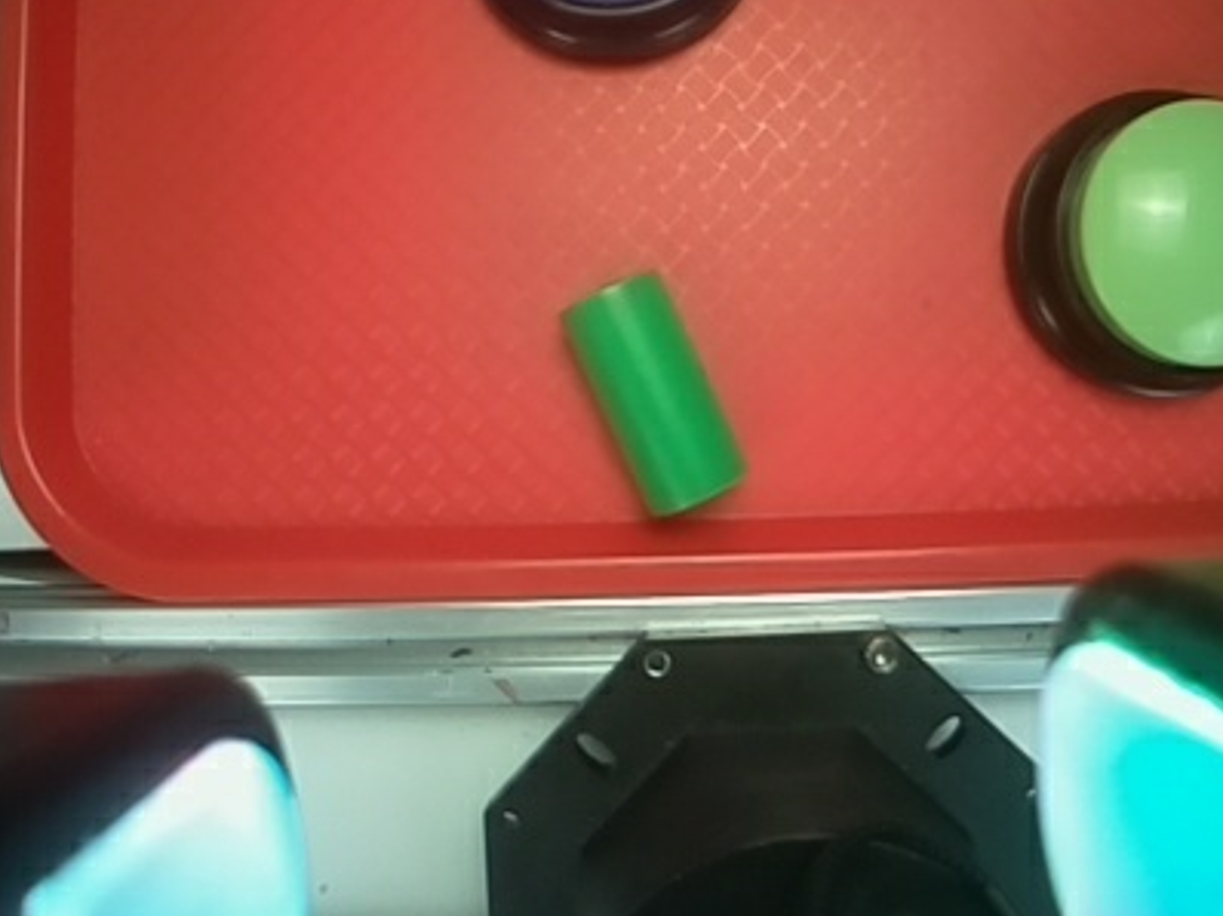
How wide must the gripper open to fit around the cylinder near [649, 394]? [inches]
1.2 inches

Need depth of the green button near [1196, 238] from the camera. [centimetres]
26.5 centimetres

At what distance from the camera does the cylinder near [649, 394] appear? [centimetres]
26.9 centimetres

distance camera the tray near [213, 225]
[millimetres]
289 millimetres

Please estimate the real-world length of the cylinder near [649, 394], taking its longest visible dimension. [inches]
2.5 inches

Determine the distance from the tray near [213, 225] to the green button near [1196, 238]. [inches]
10.8 inches

